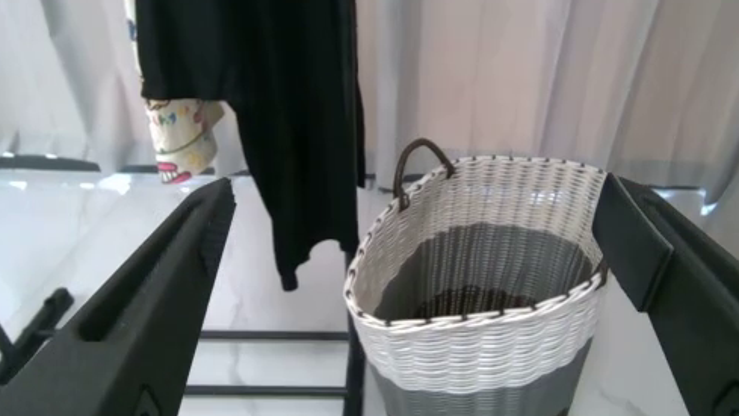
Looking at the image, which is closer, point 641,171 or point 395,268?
point 395,268

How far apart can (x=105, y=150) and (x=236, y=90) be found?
1.328 metres

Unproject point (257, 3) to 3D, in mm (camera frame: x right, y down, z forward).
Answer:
(-119, -218, 520)

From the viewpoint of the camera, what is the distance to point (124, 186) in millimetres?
1584

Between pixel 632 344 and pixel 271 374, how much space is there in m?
0.784

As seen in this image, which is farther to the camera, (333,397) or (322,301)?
(322,301)

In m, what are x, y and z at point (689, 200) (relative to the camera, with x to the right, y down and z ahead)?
(1.043, -0.024, 1.554)

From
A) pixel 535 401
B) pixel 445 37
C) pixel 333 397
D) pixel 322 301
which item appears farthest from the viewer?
pixel 445 37

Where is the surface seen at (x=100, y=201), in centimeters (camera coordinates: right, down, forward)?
(-83.4, -1.9, 152.1)

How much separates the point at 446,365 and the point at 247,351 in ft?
2.004

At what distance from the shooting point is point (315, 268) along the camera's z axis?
1282 millimetres

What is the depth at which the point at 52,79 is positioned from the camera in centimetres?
154.3

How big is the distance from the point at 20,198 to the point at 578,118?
5.748 ft

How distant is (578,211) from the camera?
0.884 meters

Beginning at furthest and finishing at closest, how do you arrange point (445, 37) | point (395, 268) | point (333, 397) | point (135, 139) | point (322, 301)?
point (135, 139)
point (445, 37)
point (322, 301)
point (333, 397)
point (395, 268)

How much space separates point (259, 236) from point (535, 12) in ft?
3.267

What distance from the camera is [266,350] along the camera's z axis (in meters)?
1.062

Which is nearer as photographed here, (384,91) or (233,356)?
(233,356)

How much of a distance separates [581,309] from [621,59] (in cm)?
106.0

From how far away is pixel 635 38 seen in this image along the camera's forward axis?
1311 mm

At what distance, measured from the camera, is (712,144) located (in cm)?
152.7

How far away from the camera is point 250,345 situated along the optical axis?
107.0 centimetres

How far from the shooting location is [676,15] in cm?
131.0
